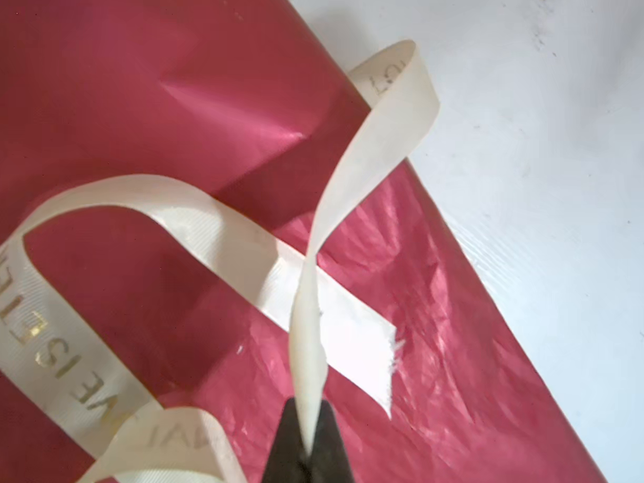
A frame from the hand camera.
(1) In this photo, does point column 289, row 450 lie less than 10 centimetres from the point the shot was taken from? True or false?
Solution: true
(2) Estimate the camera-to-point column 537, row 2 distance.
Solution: about 20.5 centimetres
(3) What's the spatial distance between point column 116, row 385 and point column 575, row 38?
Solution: about 29.1 centimetres
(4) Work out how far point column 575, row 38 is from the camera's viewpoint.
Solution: about 21.1 centimetres
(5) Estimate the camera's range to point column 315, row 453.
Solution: about 7.5 centimetres
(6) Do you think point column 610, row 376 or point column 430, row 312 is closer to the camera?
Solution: point column 430, row 312
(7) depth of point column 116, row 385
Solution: about 12.5 centimetres
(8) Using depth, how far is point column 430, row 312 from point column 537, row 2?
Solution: about 19.2 centimetres
